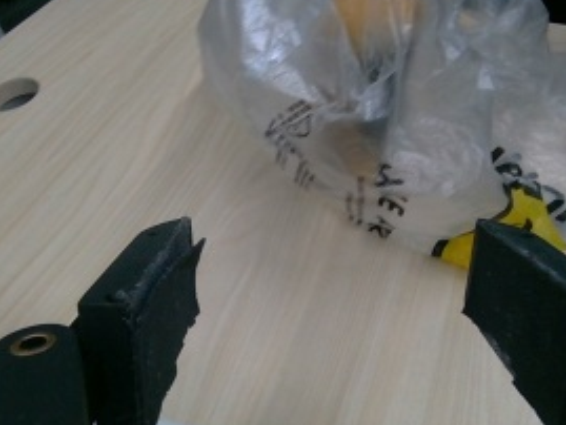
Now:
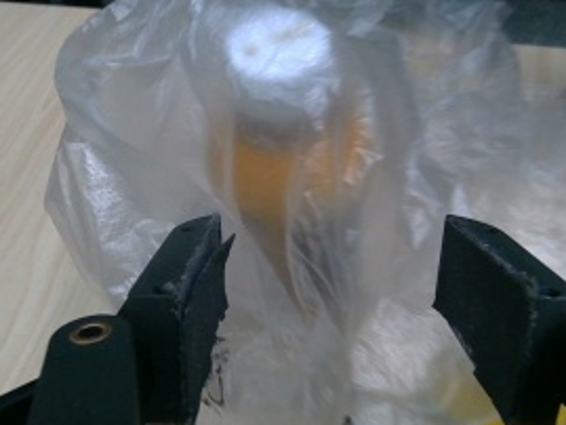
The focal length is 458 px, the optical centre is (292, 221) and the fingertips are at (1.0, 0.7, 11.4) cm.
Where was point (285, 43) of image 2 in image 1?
out of view
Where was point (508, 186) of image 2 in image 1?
[529, 107]
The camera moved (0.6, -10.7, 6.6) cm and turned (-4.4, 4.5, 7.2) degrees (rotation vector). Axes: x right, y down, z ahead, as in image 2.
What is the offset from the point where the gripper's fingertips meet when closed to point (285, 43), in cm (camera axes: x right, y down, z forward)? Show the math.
In image 1: out of view, so can't triangulate
Depth ~ 12.6 cm
Right of the camera = (x - centre x) * depth / focal length = (285 - 292) * 12.6 / 458 = -0.2 cm
Down from the camera = (y - centre y) * depth / focal length = (43 - 221) * 12.6 / 458 = -4.9 cm
Offset = (right, down, depth) - fingertips = (-0.2, -4.9, 12.6) - (1.0, 0.7, 11.4) = (-1.2, -5.6, 1.2) cm
Would the fingertips close on that exact spot? no
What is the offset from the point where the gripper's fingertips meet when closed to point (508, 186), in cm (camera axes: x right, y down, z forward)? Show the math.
In image 1: (529, 107)
Lens distortion: small
Without the rotation = (529, 107) rotated by (4.4, -4.5, -7.2) degrees = (472, 47)
Shift in y = 47 - 186 = -139 px
Pixels from centre = 47 - 221 = -174 px
Depth = (focal length * move down - pixels from centre * move ahead) / shift = (458 * (-10.7) - (-174) * 6.6) / (-139) = (-4900.6 - (-1148.4)) / (-139) = -3752.2 / (-139) = 27.0 cm
Right of the camera = (x - centre x) * depth / focal length = (508 - 292) * 27.0 / 458 = 12.7 cm
Down from the camera = (y - centre y) * depth / focal length = (186 - 221) * 27.0 / 458 = -2.1 cm
Offset = (right, down, depth) - fingertips = (12.7, -2.1, 27.0) - (1.0, 0.7, 11.4) = (11.7, -2.8, 15.6) cm
Would the fingertips close on that exact spot? no
